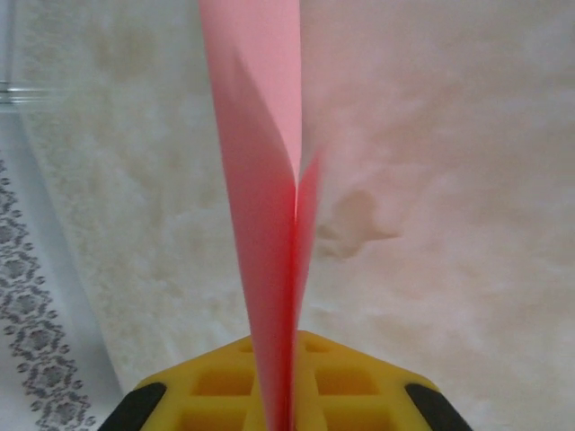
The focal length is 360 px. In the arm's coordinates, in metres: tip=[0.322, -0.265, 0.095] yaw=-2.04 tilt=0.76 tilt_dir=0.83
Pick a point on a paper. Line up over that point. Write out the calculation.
Paper: at (250, 35)
Going straight down, the gripper lands at: (407, 265)
Offset right in the image ≈ -0.085 m
Offset up in the image ≈ 0.098 m
Image right, in the arm's axes = (cos(yaw), sin(yaw)) = (cos(-2.04), sin(-2.04)) = (-0.452, -0.892)
Image up, in the arm's axes = (-sin(yaw), cos(yaw)) = (0.892, -0.452)
Move = offset right × image right + offset up × image up = -0.085 × (-0.452, -0.892) + 0.098 × (0.892, -0.452) = (0.126, 0.032) m
Target = tip + move = (0.322, -0.265) + (0.126, 0.032) = (0.448, -0.233) m
Distance to move = √(0.126² + 0.032²) = 0.130 m
Lined up already (within 0.02 m)? 0.130 ≥ 0.02, so no
